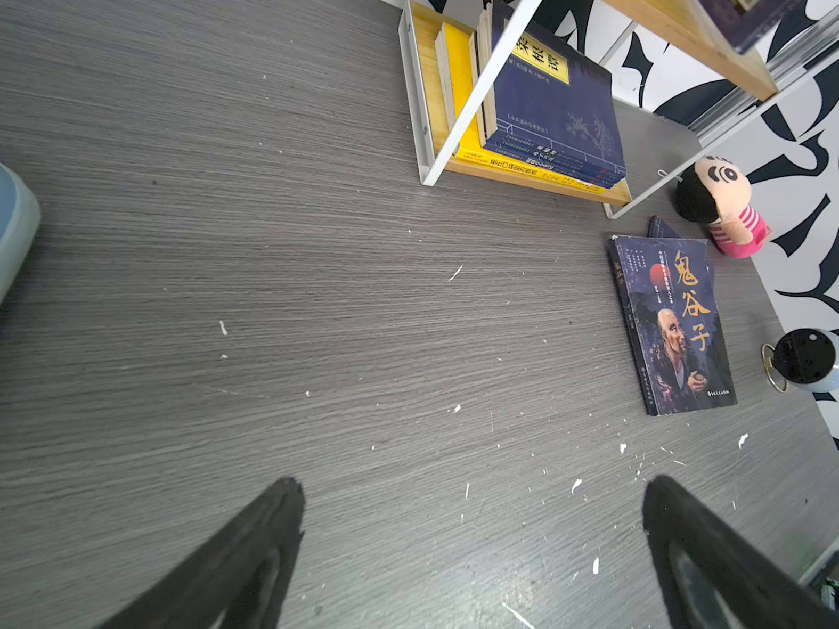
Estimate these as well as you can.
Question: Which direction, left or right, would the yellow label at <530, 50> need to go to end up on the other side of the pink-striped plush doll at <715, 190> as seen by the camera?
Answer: right

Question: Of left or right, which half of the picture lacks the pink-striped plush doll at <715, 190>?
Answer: left

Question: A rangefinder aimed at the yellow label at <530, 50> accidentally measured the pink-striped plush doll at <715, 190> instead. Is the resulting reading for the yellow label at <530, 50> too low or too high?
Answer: too high

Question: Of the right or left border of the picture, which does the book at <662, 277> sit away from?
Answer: left

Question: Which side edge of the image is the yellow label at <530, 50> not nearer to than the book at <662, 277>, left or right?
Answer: right

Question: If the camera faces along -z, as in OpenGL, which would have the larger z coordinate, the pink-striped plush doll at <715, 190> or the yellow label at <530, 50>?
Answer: the yellow label

